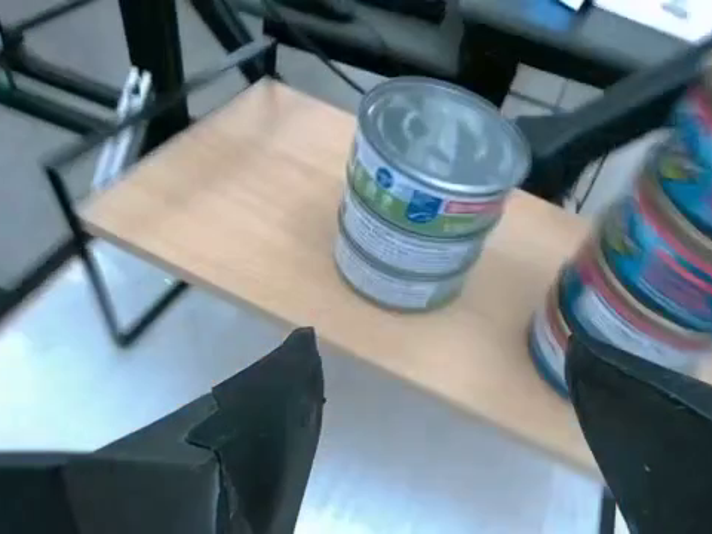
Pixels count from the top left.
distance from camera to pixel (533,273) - 12 inches
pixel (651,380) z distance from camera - 3 inches
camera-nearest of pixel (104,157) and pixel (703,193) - pixel (703,193)
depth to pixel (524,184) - 16 inches
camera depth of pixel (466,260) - 10 inches
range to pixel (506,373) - 10 inches
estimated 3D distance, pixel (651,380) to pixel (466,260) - 7 inches
